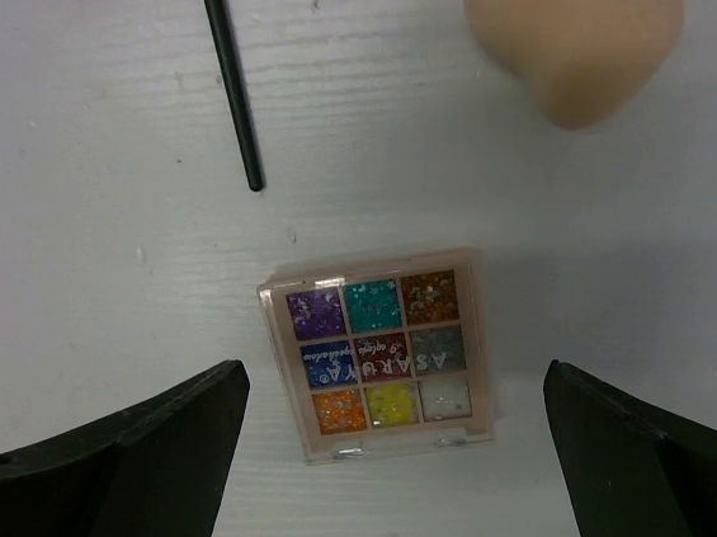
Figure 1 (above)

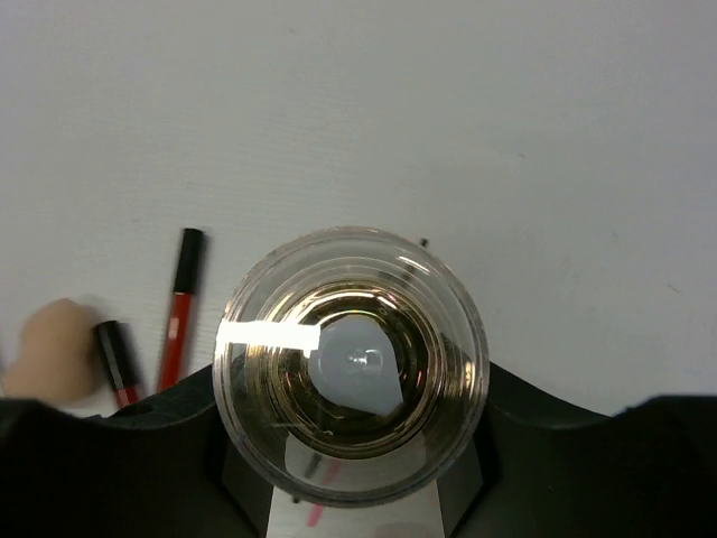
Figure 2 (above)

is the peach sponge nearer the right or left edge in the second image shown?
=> Left.
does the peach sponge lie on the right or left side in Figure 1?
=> Right.
